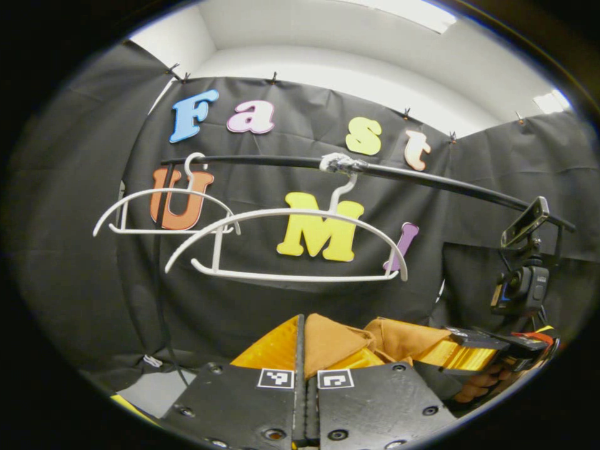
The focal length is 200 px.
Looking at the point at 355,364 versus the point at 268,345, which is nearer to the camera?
the point at 355,364

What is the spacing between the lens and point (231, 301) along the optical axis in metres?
0.741

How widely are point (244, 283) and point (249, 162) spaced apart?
1.953 feet

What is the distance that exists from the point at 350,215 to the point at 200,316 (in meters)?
0.828

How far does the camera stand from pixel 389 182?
0.775m

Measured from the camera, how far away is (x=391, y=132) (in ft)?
2.583

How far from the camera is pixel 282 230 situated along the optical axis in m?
0.786

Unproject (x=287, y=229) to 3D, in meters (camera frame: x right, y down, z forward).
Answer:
(-0.048, 0.018, 0.779)

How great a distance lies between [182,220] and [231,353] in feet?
2.537

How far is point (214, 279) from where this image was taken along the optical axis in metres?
0.726

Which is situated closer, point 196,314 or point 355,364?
point 355,364

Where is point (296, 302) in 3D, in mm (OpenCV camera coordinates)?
(-17, 364, 774)

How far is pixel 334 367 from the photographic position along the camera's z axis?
7.1cm

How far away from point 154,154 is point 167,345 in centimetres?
92.0

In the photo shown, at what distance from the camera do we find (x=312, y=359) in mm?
77

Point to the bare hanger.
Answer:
[286,247]

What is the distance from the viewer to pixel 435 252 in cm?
79.1

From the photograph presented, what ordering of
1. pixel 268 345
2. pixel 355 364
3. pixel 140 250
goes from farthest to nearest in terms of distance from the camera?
pixel 140 250 > pixel 268 345 > pixel 355 364
